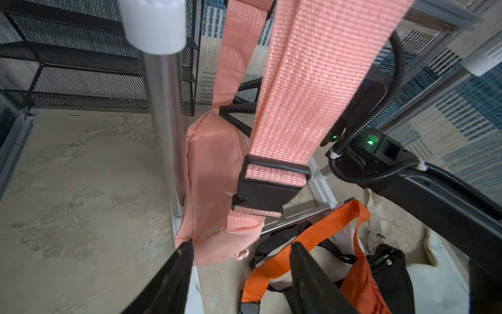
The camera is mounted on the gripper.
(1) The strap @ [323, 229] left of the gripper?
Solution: no
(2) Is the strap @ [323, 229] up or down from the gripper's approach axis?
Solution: down
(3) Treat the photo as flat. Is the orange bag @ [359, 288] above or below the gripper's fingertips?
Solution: below
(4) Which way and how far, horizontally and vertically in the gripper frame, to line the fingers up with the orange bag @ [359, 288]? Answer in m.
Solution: right: 0.240 meters / down: 0.306 meters
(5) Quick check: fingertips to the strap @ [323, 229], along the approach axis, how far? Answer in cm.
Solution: around 24.6 centimeters
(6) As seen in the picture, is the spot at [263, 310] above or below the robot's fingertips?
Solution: below
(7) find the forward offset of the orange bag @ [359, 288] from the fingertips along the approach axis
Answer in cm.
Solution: around 14.0 centimeters
